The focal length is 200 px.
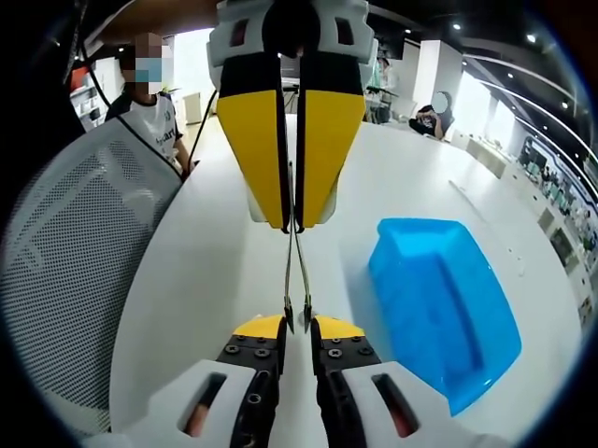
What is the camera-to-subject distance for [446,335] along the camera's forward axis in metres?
0.128

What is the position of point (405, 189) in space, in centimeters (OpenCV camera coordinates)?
(18.7, -6.9, 31.1)

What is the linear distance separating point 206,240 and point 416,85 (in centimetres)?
431.6

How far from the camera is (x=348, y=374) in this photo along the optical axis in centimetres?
5.3

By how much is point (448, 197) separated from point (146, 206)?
1.710ft

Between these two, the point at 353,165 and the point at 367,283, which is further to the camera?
the point at 353,165

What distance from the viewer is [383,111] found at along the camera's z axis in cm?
200.6

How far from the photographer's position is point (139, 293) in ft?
0.451

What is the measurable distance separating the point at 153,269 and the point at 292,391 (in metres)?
0.173

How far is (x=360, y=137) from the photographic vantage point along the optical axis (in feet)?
1.686

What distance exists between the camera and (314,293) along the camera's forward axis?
16.4 cm

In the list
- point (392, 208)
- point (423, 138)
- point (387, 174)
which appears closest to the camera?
point (392, 208)

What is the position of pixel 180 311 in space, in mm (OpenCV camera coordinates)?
(-103, 71, 136)

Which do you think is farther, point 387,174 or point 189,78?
point 189,78

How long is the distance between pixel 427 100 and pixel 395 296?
416.9 cm

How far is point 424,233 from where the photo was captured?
17.3 centimetres

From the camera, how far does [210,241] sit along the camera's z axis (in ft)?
0.645
